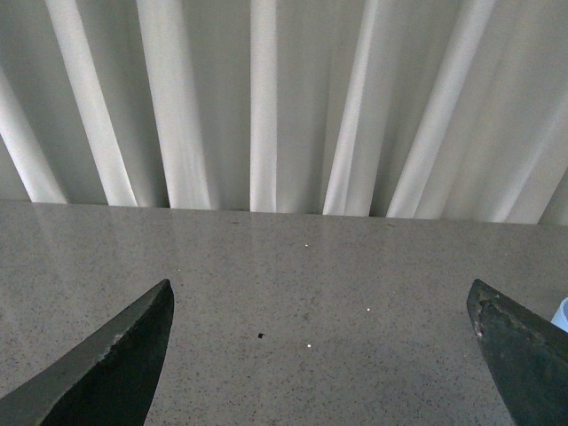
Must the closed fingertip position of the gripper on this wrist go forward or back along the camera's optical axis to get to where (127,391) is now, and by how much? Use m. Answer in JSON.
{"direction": "back", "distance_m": 0.026}

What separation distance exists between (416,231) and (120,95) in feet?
1.756

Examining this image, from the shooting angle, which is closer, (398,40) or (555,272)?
(398,40)

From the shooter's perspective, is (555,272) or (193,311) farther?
(555,272)

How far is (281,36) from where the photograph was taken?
0.481 metres

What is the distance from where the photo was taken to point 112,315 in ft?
1.440

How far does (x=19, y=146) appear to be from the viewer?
593 millimetres

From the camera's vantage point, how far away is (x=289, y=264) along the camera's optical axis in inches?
21.04

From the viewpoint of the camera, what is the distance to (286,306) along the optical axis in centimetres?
46.1

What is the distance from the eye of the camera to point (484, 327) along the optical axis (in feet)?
0.299

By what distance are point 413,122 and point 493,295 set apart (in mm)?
538

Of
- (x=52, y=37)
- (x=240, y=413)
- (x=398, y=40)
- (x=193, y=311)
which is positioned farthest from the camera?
(x=52, y=37)

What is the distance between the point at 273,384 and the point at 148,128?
45.5 cm

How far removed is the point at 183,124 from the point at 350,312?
0.377m

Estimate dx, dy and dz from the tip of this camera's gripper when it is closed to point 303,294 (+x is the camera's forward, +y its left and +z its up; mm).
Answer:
(379, -19, -81)

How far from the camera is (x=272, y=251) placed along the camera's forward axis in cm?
55.9

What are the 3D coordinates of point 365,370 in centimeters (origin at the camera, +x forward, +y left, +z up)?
(38.5, -8.9, -16.6)

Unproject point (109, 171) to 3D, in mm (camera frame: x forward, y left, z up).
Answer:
(613, 303, 81)

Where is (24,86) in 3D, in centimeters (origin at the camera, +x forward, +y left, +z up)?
(55.3, 40.9, 20.8)

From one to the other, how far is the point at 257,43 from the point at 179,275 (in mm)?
340

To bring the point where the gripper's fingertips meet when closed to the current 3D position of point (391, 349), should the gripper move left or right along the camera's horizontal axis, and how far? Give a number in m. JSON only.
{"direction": "right", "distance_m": 0.117}

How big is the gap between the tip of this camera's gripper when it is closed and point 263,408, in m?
0.297

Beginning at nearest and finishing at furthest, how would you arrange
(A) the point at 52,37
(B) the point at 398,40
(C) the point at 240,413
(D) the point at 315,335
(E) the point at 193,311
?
(C) the point at 240,413 < (D) the point at 315,335 < (E) the point at 193,311 < (B) the point at 398,40 < (A) the point at 52,37

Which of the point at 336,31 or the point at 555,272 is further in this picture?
the point at 555,272

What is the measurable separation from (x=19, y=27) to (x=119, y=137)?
19.8 cm

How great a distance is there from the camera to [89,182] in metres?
0.663

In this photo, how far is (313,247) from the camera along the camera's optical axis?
57.1 centimetres
